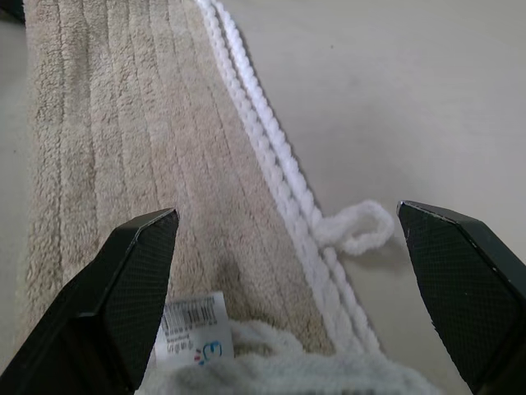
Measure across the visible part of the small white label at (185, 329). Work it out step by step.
True size ~ 2.0 cm
Edges: (179, 300), (193, 365)
Apparent size = sqrt((193 - 179)**2 + (365 - 300)**2) = 66 px
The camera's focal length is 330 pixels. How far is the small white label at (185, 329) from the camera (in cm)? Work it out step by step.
Depth = focal length * true size / apparent size = 330 * 2.0 / 66 = 10.0 cm
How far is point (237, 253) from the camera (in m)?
0.128
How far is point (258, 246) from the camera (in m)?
0.130
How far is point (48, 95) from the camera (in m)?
0.167
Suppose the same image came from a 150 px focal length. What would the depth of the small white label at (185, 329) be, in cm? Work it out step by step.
Depth = focal length * true size / apparent size = 150 * 2.0 / 66 = 4.5 cm
